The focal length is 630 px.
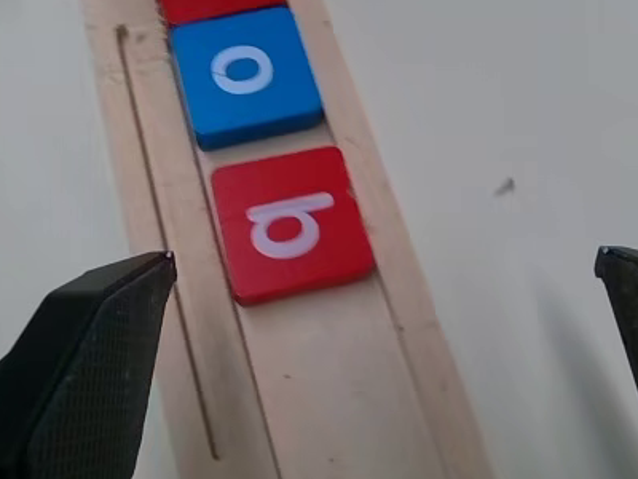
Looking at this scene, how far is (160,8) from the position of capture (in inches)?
6.28

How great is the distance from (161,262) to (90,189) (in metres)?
0.062

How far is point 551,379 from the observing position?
5.65 inches

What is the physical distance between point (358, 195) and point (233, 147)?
0.103 feet

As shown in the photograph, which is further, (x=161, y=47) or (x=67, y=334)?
(x=161, y=47)

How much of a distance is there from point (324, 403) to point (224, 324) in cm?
2.7

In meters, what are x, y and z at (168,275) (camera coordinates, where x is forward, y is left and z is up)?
(0.102, 0.024, -0.006)

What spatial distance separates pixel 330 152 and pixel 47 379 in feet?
0.300

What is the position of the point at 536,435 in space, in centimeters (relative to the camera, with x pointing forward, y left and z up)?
(13.9, -4.8, -4.3)

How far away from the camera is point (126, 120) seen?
0.152 meters

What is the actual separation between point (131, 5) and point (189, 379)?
0.098 metres

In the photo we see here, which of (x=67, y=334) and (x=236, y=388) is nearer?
(x=67, y=334)

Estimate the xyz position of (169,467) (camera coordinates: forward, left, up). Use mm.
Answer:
(128, 30, -45)

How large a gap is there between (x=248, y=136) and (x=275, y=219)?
0.075ft

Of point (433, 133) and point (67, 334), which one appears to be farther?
point (433, 133)

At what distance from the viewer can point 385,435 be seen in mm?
132

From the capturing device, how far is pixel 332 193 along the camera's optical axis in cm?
14.0

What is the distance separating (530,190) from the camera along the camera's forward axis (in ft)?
0.523

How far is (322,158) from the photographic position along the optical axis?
0.469ft

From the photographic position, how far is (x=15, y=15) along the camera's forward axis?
16.8 cm

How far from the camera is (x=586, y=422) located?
0.141m
